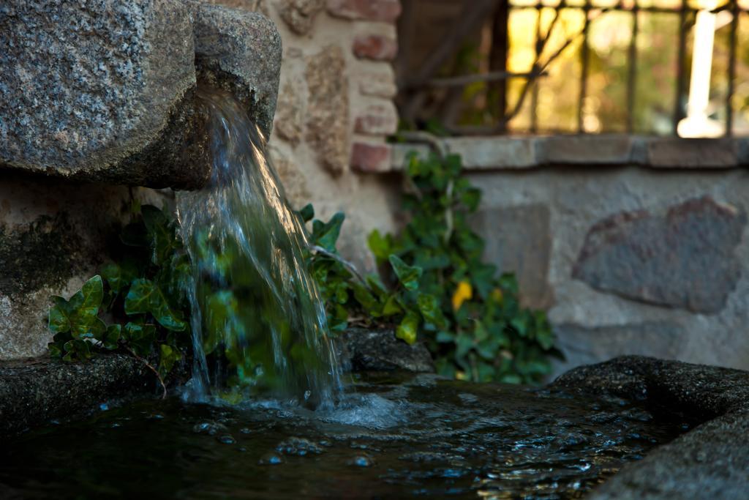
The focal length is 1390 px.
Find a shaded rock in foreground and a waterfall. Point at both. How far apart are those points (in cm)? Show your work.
Shaded rock in foreground: pixel (380, 351), depth ≈ 255.5 cm
Waterfall: pixel (251, 274), depth ≈ 238.6 cm
Gap in the image plane ≈ 26.6 cm
Depth gap = 255.5 - 238.6 = 16.9 cm
Straight-line distance = √(gap in the image plane² + depth gap²) = √(26.6² + 16.9²) = 31.5 cm
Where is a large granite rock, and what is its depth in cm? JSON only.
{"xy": [667, 255], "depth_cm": 326.8}
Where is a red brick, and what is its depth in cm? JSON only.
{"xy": [375, 47], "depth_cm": 311.2}
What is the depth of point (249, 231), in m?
2.359
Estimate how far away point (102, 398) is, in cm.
219.9
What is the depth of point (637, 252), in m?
3.288
